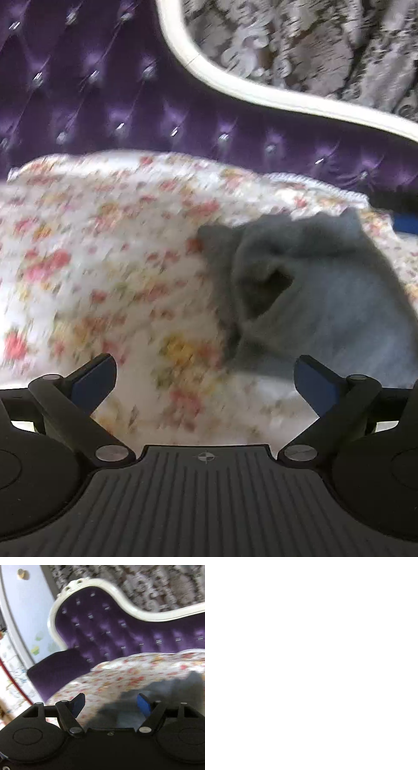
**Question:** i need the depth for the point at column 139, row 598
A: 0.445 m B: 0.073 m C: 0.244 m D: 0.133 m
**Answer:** A

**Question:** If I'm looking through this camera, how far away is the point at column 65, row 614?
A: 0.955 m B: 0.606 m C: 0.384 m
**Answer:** B

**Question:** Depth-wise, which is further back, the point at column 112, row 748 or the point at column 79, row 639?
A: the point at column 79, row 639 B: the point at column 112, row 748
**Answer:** A

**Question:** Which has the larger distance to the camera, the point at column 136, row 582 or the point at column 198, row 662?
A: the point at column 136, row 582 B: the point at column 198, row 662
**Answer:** A

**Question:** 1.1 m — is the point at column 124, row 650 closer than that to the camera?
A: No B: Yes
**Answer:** B

